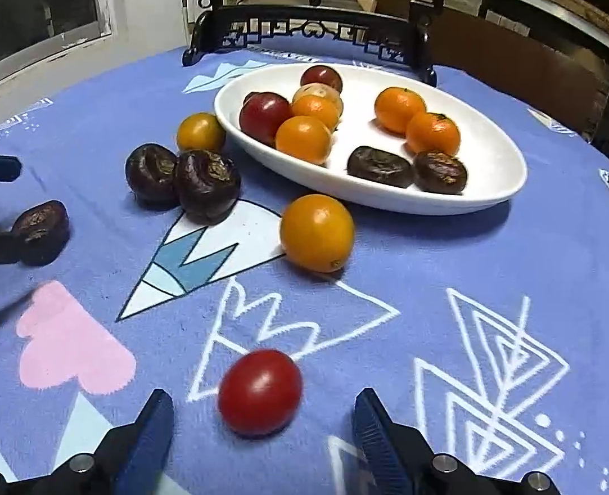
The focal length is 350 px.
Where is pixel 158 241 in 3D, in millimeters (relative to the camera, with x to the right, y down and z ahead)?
(-81, -5, 183)

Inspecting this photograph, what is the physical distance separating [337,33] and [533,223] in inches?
17.36

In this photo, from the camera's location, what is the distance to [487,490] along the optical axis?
62mm

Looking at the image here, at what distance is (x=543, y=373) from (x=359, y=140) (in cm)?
21.5

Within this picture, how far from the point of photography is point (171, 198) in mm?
198

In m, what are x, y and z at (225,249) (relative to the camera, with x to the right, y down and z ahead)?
(-0.042, 0.001, 0.182)

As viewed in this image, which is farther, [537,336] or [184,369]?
[537,336]

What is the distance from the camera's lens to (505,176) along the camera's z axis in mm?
234

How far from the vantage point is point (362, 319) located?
15.6 cm

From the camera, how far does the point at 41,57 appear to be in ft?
2.91

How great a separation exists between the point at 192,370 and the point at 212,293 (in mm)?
41

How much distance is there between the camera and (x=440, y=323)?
158 millimetres

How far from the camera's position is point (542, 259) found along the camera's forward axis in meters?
0.20

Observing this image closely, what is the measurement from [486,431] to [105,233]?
0.23 metres

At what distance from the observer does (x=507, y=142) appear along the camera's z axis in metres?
0.26

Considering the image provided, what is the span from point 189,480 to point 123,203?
0.581ft

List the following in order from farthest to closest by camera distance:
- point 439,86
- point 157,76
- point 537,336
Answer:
1. point 439,86
2. point 157,76
3. point 537,336

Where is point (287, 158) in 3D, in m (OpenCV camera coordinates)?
(-0.008, -0.048, 0.183)

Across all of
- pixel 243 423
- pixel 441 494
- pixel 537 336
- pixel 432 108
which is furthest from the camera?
pixel 432 108

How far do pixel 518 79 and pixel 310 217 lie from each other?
116.9 cm

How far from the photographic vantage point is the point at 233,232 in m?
0.19

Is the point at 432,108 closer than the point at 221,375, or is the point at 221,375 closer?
the point at 221,375

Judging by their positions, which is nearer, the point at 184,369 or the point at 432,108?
the point at 184,369
